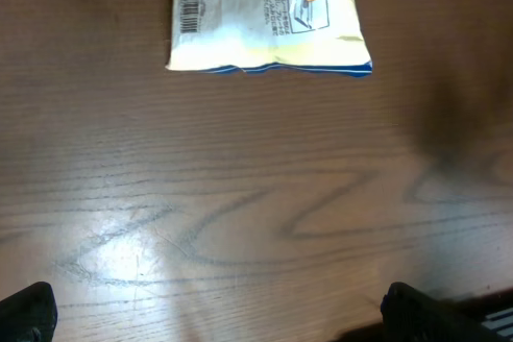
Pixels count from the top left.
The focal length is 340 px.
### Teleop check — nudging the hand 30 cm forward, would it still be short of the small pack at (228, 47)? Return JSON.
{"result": false}

